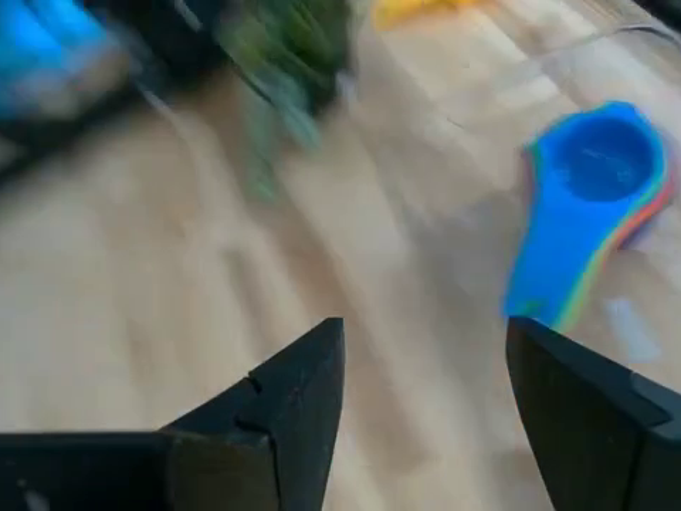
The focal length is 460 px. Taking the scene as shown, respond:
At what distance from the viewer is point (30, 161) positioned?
1.756 ft

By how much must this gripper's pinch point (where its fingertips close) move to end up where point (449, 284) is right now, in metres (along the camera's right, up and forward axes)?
(0.055, -0.002, 0.211)

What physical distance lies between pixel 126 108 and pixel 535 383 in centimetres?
53.6

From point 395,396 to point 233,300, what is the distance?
0.501 ft

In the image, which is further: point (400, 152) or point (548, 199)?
point (400, 152)

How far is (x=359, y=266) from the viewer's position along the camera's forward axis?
34.9cm

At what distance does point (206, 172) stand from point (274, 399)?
0.401 metres

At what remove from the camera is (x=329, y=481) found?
29.9cm

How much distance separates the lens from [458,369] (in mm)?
295

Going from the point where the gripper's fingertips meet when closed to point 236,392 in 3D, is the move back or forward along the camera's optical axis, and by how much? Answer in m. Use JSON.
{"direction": "back", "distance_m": 0.038}

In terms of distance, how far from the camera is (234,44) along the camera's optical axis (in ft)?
1.254

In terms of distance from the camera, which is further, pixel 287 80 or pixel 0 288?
pixel 0 288

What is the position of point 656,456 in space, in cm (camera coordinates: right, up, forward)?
(3.9, -2.5, 5.3)

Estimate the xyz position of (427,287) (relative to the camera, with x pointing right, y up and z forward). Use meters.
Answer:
(0.063, -0.023, 0.324)

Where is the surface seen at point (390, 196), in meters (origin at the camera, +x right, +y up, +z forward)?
(0.041, 0.046, 0.362)

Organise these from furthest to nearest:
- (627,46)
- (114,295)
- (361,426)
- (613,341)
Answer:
(114,295) > (627,46) > (361,426) > (613,341)

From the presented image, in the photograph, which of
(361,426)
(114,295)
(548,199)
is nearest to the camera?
(548,199)

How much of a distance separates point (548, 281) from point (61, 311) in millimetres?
414

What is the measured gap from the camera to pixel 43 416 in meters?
0.401

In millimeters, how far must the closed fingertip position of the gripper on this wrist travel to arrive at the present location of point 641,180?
193

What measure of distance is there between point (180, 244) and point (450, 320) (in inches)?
9.65

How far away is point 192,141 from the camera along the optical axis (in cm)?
46.2

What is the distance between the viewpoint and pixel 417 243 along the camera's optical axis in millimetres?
339

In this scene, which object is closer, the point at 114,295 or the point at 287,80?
the point at 287,80

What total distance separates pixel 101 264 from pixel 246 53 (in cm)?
23.1

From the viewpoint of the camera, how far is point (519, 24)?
1.244ft

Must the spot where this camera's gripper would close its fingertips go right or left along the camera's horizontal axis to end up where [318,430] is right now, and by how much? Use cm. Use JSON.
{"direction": "left", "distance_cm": 2.5}
